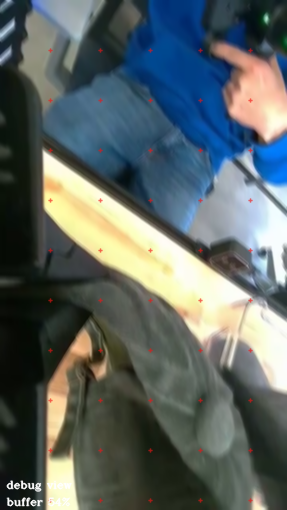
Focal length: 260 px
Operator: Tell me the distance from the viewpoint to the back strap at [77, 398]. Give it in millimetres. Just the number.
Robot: 118
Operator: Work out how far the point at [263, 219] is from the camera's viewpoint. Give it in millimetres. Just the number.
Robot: 2046
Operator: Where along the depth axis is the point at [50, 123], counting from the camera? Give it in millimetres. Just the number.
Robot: 505
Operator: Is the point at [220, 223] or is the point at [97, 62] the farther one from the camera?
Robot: point at [220, 223]
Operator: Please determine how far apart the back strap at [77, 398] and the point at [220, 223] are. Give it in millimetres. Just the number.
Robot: 1734
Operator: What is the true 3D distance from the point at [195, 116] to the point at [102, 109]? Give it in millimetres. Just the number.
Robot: 219
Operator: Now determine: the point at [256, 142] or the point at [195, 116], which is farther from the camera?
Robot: point at [195, 116]
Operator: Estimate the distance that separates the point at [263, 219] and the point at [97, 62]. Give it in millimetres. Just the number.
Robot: 1747
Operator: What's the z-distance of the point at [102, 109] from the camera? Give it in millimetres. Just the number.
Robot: 551
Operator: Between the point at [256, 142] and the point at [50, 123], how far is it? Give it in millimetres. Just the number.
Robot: 412
